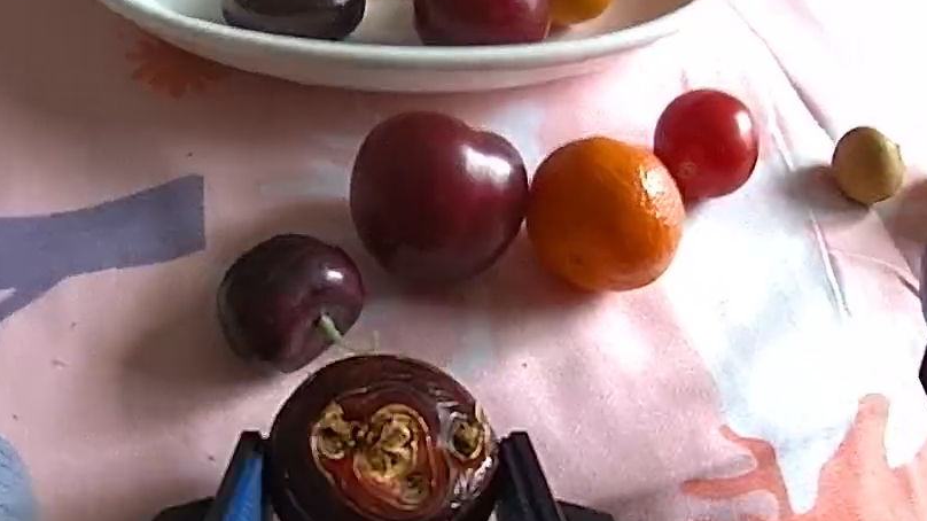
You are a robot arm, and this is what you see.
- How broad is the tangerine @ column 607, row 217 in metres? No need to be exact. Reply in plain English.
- About 0.04 meters.
